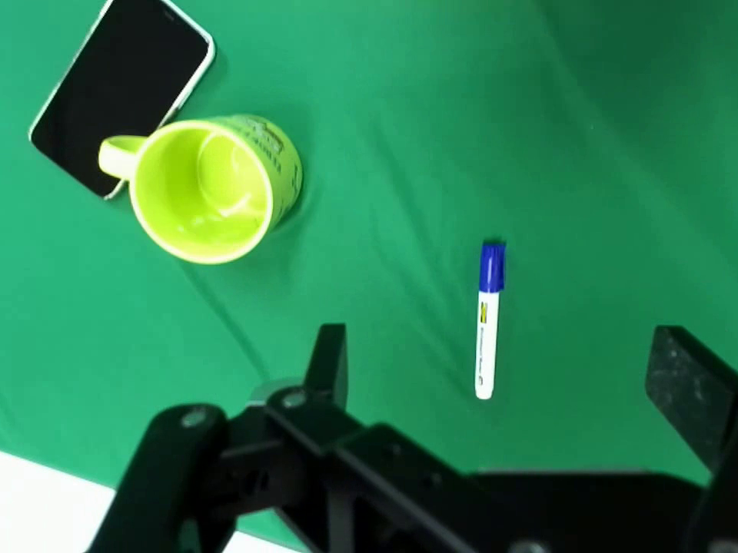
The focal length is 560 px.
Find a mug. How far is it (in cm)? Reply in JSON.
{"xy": [208, 193], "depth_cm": 42.5}
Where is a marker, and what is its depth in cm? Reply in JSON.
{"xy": [487, 331], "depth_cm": 44.9}
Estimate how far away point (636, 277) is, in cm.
44.3
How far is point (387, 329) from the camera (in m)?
0.466
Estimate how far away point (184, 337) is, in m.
0.474
